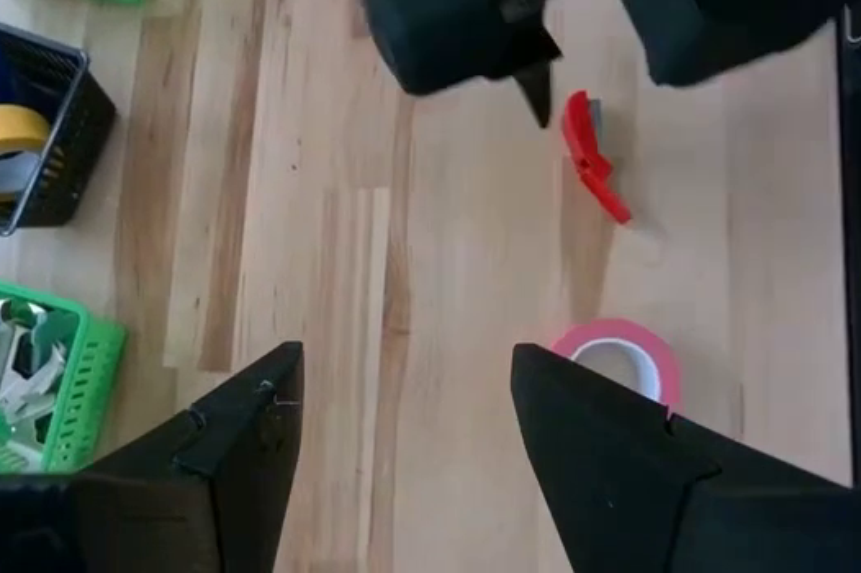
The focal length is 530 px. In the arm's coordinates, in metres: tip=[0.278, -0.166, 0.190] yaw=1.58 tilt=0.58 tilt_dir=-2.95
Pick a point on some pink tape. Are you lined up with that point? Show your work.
Pink tape: at (622, 359)
Going straight down, the gripper lands at: (420, 391)
Gap right in the image ≈ 0.105 m
Gap up in the image ≈ 0.015 m
Image right, in the arm's axes = (cos(yaw), sin(yaw)) = (cos(1.58), sin(1.58)) = (-0.009, 1.000)
Image up, in the arm's axes = (-sin(yaw), cos(yaw)) = (-1.000, -0.009)
Move = gap right · image right + gap up · image up = 0.105 · (-0.009, 1.000) + 0.015 · (-1.000, -0.009) = (-0.016, 0.105) m
Target = tip + move = (0.278, -0.166) + (-0.016, 0.105) = (0.262, -0.061) m
Distance to move = √((-0.016)² + 0.105²) = 0.106 m
Lined up (within 0.02 m)? 0.106 ≥ 0.02, so no
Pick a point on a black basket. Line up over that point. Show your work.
Black basket: at (61, 164)
Going straight down, the gripper lands at: (420, 391)
Gap right in the image ≈ -0.207 m
Gap up in the image ≈ 0.131 m
Image right, in the arm's axes = (cos(yaw), sin(yaw)) = (cos(1.58), sin(1.58)) = (-0.009, 1.000)
Image up, in the arm's axes = (-sin(yaw), cos(yaw)) = (-1.000, -0.009)
Move = gap right · image right + gap up · image up = -0.207 · (-0.009, 1.000) + 0.131 · (-1.000, -0.009) = (-0.129, -0.208) m
Target = tip + move = (0.278, -0.166) + (-0.129, -0.208) = (0.149, -0.374) m
Distance to move = √((-0.129)² + (-0.208)²) = 0.245 m
Lined up already (within 0.02 m)? 0.245 ≥ 0.02, so no
